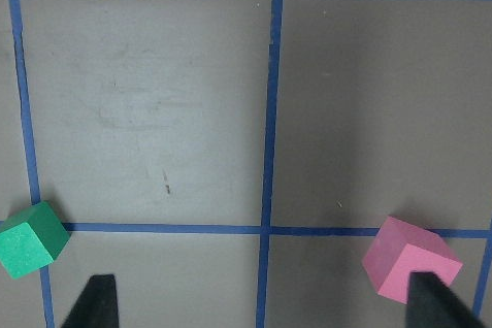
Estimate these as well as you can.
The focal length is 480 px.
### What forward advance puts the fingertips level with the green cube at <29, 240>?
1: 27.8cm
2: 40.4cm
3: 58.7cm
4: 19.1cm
1

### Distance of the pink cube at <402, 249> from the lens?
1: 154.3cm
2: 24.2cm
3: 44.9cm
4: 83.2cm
3

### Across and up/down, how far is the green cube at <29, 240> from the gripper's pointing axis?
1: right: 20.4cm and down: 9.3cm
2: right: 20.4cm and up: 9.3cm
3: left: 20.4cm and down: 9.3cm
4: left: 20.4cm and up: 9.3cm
3

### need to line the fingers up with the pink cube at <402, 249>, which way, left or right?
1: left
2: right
2

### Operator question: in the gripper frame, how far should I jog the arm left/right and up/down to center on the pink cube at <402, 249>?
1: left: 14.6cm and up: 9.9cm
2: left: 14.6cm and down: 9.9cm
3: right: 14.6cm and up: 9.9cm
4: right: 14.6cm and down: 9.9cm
4

